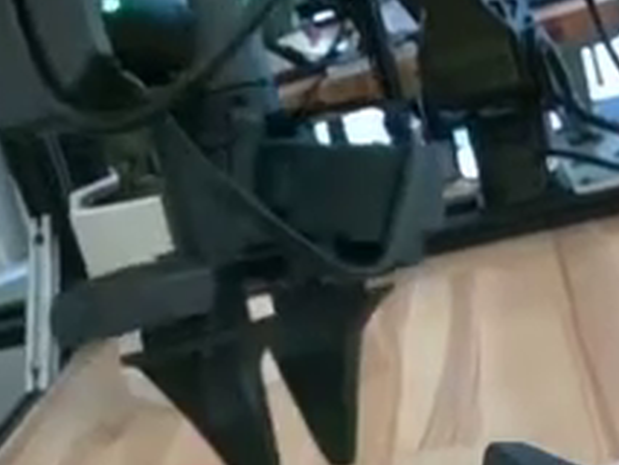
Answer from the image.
What's the additional depth of point (512, 108) compared with point (385, 358)?
A) 491 mm
B) 123 mm
C) 195 mm
D) 310 mm
B)
What's the additional depth of point (530, 414) compared with point (268, 213)?
A) 200 mm
B) 136 mm
C) 295 mm
B)
What's the additional depth of point (175, 152) compared with point (56, 65)?
A) 32 mm
B) 46 mm
C) 66 mm
B)
What's the depth of point (544, 138) in this frame?
A) 1576 mm
B) 156 mm
C) 730 mm
D) 338 mm
C)
Tell me how far it is between point (56, 65) and point (268, 213).
A) 44 mm
B) 64 mm
C) 30 mm
D) 94 mm
D)
Estimate the true distance between point (385, 358) and point (530, 414).
A) 124 mm
B) 537 mm
C) 60 mm
D) 258 mm
A)
If I drew a straight line from point (544, 138) to point (175, 152), how long would it be?
A) 436 mm
B) 205 mm
A)
